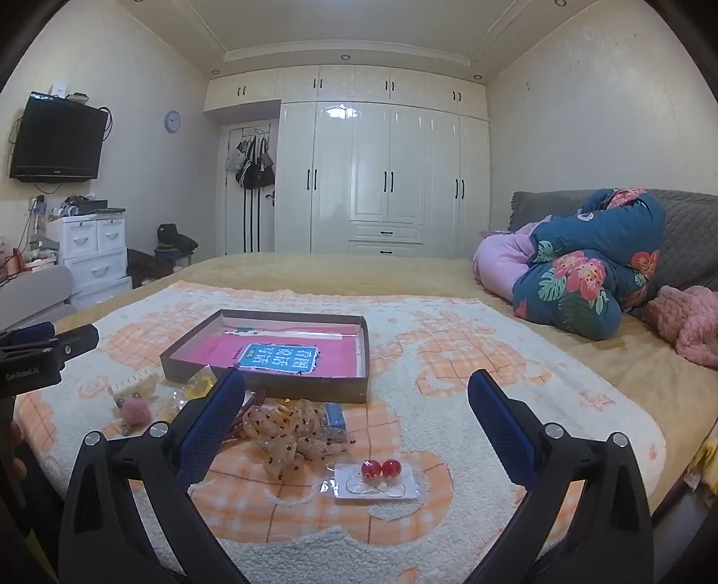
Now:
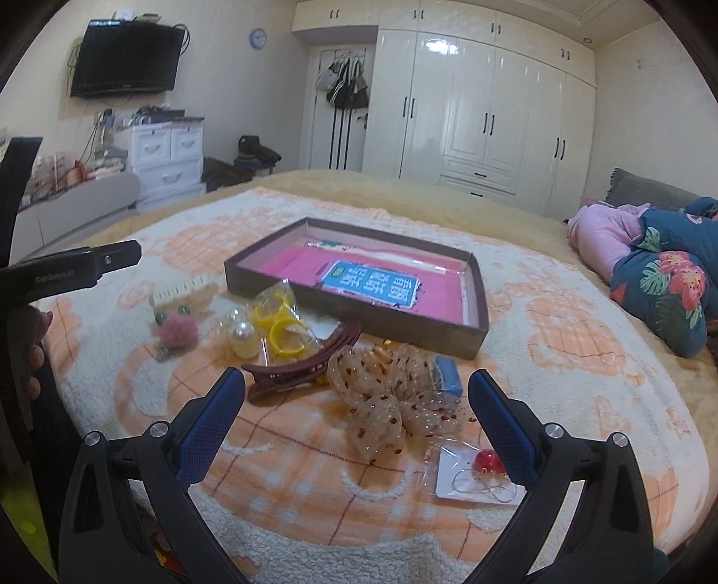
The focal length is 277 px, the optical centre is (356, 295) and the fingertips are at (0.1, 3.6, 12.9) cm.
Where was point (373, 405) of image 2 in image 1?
[276, 442]
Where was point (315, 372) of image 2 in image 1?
[237, 429]
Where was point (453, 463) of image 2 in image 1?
[345, 474]
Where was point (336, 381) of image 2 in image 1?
[249, 430]
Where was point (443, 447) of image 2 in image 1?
[335, 465]
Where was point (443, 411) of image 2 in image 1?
[330, 440]
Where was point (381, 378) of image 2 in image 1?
[284, 425]
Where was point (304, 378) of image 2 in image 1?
[230, 433]
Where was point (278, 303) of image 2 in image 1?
[205, 384]
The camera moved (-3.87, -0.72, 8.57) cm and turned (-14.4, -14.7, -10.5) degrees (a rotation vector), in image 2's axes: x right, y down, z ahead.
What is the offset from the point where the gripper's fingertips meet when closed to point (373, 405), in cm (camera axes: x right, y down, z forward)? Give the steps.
Same point in image 1: (276, 442)
Lens distortion: too large to triangulate
Depth: about 16.2 cm
Right of the camera: about 1.1 cm
Down from the camera: about 6.8 cm
Offset = (right, down, depth) - fingertips = (1.1, 6.8, 16.2) - (0.1, 3.6, 12.9) = (1.0, 3.2, 3.3) cm
Would the fingertips close on that exact spot? no
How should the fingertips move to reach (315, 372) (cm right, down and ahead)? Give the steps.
Same point in image 1: (237, 429)
Lens distortion: too large to triangulate
Depth: about 20.3 cm
Right of the camera: about -3.1 cm
Down from the camera: about 5.9 cm
Offset = (right, down, depth) - fingertips = (-3.1, 5.9, 20.3) - (0.1, 3.6, 12.9) = (-3.2, 2.3, 7.4) cm
Would the fingertips close on that exact spot? no
